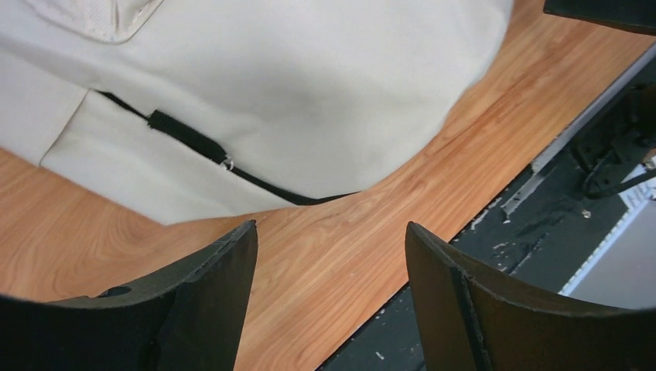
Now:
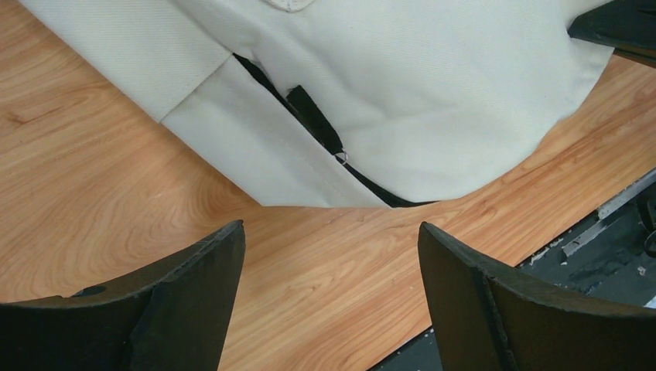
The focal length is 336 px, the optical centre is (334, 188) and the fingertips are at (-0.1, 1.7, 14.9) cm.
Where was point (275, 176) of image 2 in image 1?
[171, 194]
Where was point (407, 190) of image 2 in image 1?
[311, 186]
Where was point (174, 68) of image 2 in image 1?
[37, 112]
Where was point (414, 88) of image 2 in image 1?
[283, 88]
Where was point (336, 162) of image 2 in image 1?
[223, 171]
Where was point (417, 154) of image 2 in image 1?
[310, 150]
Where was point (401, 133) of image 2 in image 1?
[285, 132]
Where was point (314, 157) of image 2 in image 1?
[201, 169]
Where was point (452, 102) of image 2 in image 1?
[330, 92]
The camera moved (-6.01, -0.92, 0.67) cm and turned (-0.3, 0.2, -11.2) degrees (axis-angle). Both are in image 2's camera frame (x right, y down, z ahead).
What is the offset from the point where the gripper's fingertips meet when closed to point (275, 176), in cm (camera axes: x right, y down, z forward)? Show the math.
Match in image 1: (171, 194)
Lens distortion: small
Corrected for the turn = (171, 194) rotated by (0.3, -0.2, 11.2) degrees = (172, 160)
Disparity in x = 172 − 275 = -103 px
Pixels from centre = 172 − 334 = -162 px
Depth = (focal length × move right − pixels from centre × move ahead) / disparity = (336 × (-6.01) − (-162) × 0.67) / (-103) = (-2019.36 − (-108.54)) / (-103) = -1910.82 / (-103) = 18.6 cm
Right of the camera = (x − centre x) × depth / focal length = (275 − 334) × 18.6 / 336 = -3.3 cm
Down from the camera = (y − centre y) × depth / focal length = (176 − 188) × 18.6 / 336 = -0.7 cm
From the fingertips = (right, down, depth) − fingertips = (-3.3, -0.7, 18.6) − (-0.1, 1.7, 14.9) = (-3.2, -2.4, 3.7) cm
Would the fingertips close on that exact spot? no
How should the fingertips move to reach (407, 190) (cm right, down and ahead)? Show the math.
Match in image 1: (311, 186)
Lens distortion: small
Corrected for the turn = (311, 186) rotated by (0.3, -0.2, 11.2) degrees = (311, 180)
Disparity in x = 311 − 407 = -96 px
Pixels from centre = 311 − 334 = -23 px
Depth = (focal length × move right − pixels from centre × move ahead) / disparity = (336 × (-6.01) − (-23) × 0.67) / (-96) = (-2019.36 − (-15.41)) / (-96) = -2003.95 / (-96) = 20.9 cm
Right of the camera = (x − centre x) × depth / focal length = (407 − 334) × 20.9 / 336 = 4.5 cm
Down from the camera = (y − centre y) × depth / focal length = (190 − 188) × 20.9 / 336 = 0.1 cm
From the fingertips = (right, down, depth) − fingertips = (4.5, 0.1, 20.9) − (-0.1, 1.7, 14.9) = (4.6, -1.6, 6.0) cm
Would the fingertips close on that exact spot? no
